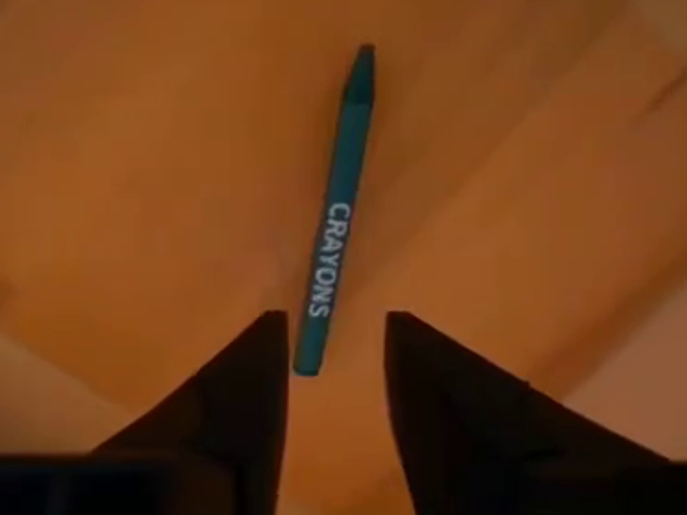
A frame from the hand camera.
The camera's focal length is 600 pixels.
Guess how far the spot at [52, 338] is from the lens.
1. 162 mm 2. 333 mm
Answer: 1.
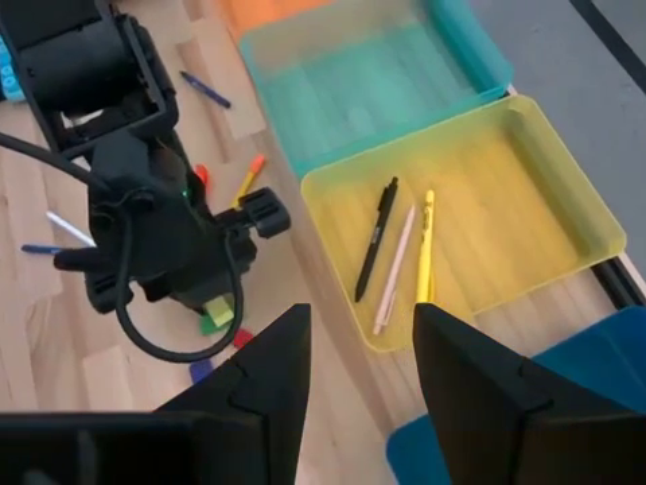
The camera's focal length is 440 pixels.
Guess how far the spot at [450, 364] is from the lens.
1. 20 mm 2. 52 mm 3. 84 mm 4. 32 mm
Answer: 3.
